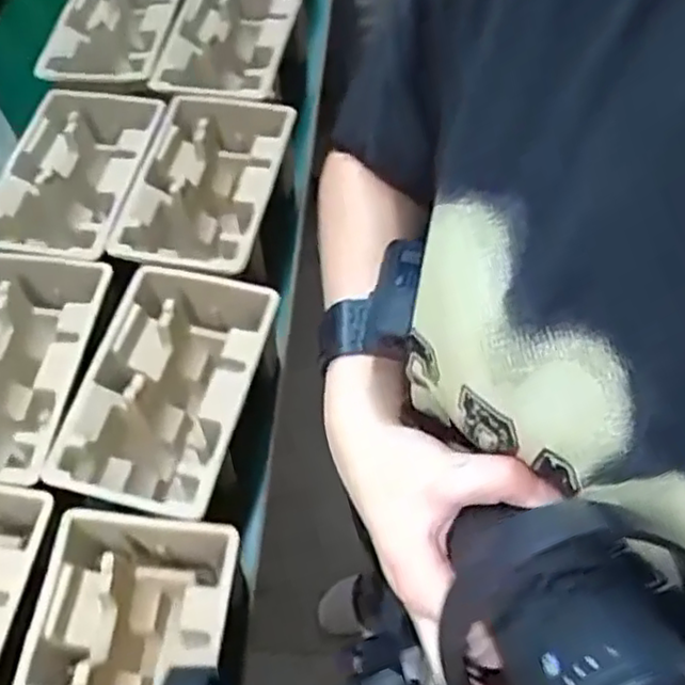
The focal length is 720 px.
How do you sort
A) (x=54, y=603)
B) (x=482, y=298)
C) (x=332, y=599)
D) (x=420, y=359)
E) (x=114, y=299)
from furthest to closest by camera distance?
(x=332, y=599), (x=114, y=299), (x=54, y=603), (x=420, y=359), (x=482, y=298)

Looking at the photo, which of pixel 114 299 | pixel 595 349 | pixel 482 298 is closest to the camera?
pixel 595 349

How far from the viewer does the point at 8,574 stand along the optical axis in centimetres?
54.8

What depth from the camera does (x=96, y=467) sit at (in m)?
0.632

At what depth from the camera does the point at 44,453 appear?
60.4cm

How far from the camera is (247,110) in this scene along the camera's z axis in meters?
0.795

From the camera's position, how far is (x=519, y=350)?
0.281 metres

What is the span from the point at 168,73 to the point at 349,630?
3.187ft

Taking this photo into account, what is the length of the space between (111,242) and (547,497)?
53.6 centimetres

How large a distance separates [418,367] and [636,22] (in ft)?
0.567

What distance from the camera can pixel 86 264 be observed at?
0.700 meters

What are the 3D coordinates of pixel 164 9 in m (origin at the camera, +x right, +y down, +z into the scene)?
(-0.222, -0.416, 0.897)

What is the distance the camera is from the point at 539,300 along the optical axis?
0.270 metres

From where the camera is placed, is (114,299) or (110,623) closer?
(110,623)

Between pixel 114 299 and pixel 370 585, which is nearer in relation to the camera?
pixel 114 299

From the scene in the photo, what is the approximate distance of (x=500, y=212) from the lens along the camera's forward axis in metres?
0.274

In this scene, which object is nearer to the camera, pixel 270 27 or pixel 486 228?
pixel 486 228

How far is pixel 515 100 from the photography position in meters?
0.258

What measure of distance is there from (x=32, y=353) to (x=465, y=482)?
0.542 metres

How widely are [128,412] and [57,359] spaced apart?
7.8 cm

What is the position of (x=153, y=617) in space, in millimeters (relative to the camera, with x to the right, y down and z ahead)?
(-159, 231, 604)

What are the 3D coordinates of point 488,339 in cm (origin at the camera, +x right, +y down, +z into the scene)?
(5.9, -0.1, 29.0)

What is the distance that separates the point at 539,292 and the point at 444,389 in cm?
7.8
